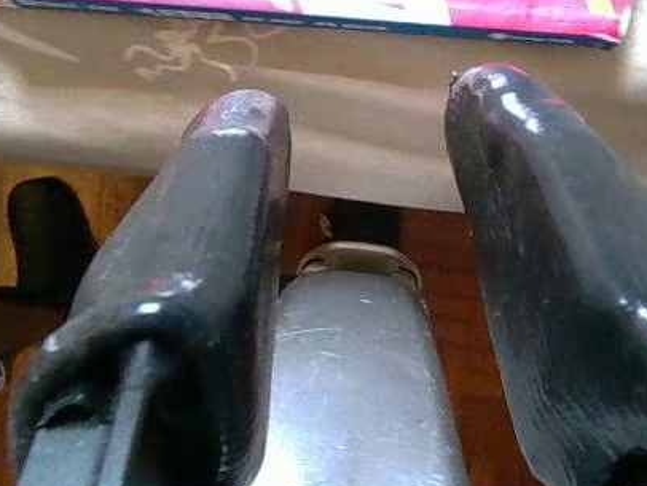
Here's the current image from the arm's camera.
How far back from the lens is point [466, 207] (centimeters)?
About 9.6 cm from the camera.
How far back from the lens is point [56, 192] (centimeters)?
About 69.9 cm from the camera.
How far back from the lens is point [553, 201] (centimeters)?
About 6.3 cm from the camera.
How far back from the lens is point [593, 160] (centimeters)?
About 6.7 cm from the camera.
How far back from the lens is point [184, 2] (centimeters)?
About 19.6 cm from the camera.
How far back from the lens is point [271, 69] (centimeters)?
About 21.1 cm from the camera.
